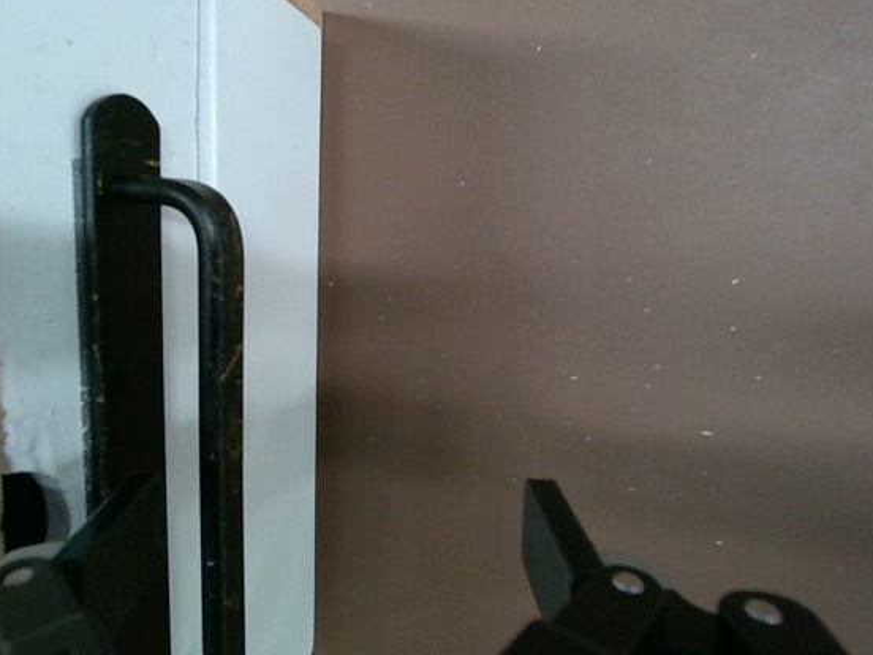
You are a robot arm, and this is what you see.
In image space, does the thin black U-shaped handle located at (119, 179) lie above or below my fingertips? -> above
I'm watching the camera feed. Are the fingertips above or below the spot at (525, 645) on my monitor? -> above
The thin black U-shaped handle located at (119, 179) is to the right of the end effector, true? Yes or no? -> no
